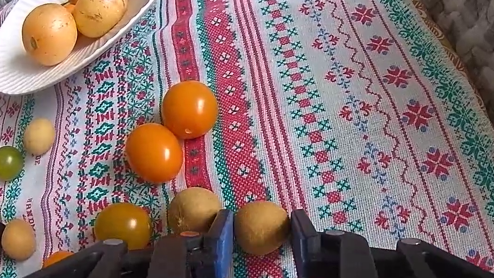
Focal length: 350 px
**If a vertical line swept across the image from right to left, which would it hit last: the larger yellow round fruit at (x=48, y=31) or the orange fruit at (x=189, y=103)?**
the larger yellow round fruit

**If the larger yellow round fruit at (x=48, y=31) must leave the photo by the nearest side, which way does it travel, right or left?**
left

